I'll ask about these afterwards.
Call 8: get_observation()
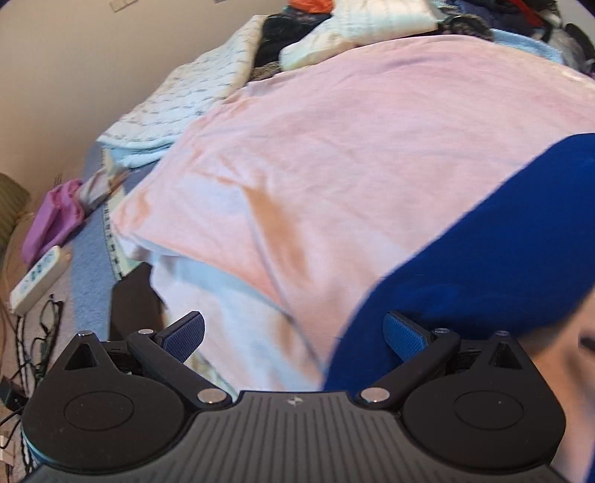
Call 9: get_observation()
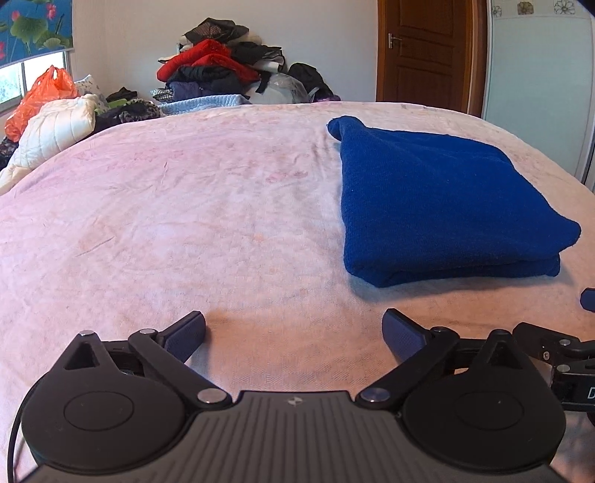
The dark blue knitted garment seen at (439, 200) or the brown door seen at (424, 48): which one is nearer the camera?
dark blue knitted garment
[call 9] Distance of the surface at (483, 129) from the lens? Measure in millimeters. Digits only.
520
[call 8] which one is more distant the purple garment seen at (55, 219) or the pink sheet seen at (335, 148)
purple garment
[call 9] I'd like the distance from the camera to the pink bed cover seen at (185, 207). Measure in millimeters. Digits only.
252
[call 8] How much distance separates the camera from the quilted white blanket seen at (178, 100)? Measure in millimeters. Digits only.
616
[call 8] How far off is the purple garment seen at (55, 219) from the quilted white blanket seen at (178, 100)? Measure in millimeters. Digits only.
428
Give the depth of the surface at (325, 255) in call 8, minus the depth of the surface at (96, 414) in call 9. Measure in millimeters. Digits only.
152
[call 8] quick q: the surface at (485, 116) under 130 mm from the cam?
No.
